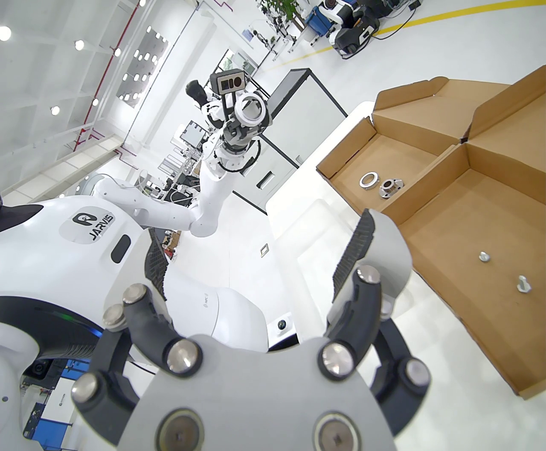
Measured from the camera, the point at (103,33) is 381 centimeters away.
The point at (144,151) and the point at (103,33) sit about 253 centimeters from each other.
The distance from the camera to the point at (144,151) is 541 centimeters.
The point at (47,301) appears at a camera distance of 26 centimeters.
